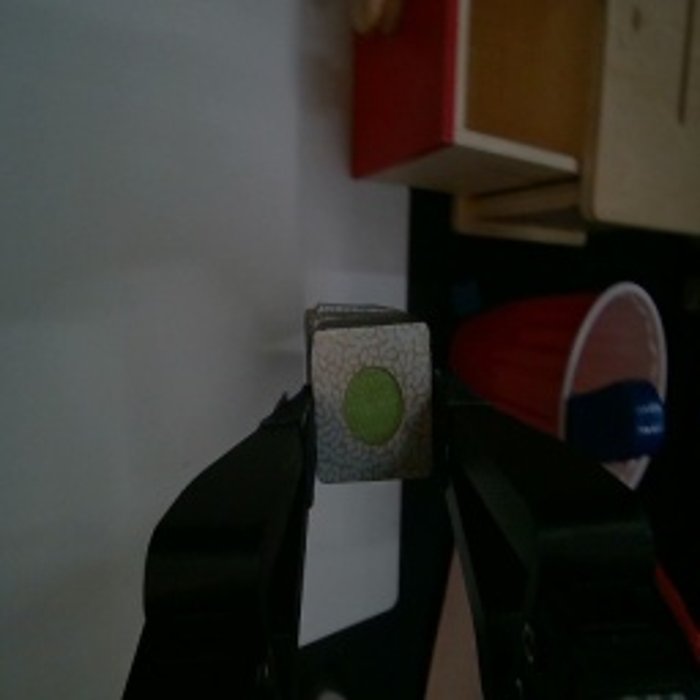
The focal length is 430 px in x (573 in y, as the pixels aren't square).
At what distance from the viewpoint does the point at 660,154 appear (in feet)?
0.782

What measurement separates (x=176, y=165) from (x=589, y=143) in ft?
0.701

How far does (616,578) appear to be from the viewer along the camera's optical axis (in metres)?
0.071

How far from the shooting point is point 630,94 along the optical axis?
0.728 feet

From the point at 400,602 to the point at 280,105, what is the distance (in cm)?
27.0

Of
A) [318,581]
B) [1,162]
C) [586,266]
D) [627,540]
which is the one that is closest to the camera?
[627,540]

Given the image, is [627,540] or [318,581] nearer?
[627,540]

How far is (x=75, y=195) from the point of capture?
0.199 m

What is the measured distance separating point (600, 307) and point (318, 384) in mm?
175

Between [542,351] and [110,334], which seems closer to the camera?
[110,334]

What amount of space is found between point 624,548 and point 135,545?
0.230m

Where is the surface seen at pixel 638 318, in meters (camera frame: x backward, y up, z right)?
(-0.253, 0.014, 0.170)

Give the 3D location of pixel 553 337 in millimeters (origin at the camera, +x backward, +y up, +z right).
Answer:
(-235, 5, 111)

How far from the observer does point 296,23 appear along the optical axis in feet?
0.795

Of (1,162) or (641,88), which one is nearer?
(1,162)

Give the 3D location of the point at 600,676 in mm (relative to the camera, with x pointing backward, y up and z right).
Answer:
(-62, -36, 36)

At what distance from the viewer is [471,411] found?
4.45 inches

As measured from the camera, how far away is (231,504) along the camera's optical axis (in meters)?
0.079

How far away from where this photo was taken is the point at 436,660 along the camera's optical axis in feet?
1.122

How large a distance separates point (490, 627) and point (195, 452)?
182mm

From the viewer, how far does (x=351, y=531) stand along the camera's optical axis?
0.961 ft

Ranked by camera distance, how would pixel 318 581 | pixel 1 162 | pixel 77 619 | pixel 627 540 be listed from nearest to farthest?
1. pixel 627 540
2. pixel 1 162
3. pixel 77 619
4. pixel 318 581

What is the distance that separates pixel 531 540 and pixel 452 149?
0.155 meters
